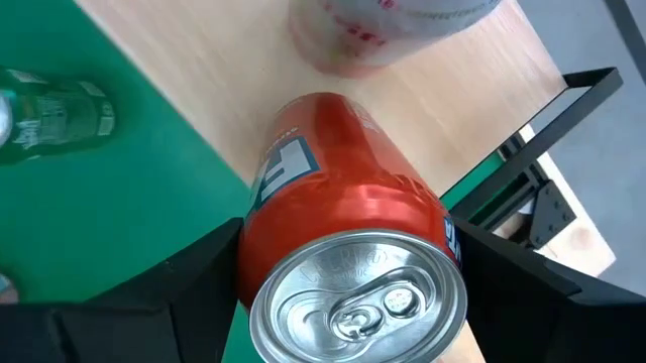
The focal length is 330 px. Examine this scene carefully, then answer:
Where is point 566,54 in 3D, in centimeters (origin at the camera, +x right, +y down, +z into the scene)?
(93.8, -47.6, 124.5)

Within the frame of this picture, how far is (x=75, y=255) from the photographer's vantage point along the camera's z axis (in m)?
0.333

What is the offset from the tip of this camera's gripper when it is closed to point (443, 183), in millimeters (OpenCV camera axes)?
(69, -16, 105)

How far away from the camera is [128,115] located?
1.044 feet

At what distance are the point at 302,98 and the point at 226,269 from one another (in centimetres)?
12.2

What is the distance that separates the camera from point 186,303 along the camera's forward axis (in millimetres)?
65

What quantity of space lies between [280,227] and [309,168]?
19 millimetres

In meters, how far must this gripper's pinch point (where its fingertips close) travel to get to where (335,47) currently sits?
0.073

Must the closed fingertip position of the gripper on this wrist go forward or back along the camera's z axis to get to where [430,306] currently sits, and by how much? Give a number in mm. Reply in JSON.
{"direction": "back", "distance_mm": 27}

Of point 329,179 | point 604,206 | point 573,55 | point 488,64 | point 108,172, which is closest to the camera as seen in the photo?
point 329,179

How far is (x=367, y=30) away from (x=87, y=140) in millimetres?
282

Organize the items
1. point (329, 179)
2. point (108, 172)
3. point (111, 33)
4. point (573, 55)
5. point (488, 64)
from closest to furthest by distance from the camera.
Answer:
point (329, 179)
point (111, 33)
point (488, 64)
point (108, 172)
point (573, 55)

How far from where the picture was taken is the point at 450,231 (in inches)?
3.33

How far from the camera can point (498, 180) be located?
0.600 feet

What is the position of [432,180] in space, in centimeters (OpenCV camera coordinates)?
(7.2, 0.1, 21.3)

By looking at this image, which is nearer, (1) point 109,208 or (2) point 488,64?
(2) point 488,64

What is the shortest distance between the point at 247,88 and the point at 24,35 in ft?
0.861

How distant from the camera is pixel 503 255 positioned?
7.7cm

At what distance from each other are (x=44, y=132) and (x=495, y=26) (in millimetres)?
300

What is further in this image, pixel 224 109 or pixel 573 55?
pixel 573 55

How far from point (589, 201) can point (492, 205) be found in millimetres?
1364

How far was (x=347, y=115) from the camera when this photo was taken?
13.8 cm

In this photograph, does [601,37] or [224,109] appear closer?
[224,109]

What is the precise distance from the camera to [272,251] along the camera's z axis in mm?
77

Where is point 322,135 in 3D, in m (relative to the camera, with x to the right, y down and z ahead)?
(0.000, -0.015, 0.112)

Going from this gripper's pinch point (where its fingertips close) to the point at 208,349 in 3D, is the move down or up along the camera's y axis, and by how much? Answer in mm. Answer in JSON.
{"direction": "down", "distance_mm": 21}

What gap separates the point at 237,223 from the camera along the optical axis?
3.95 inches
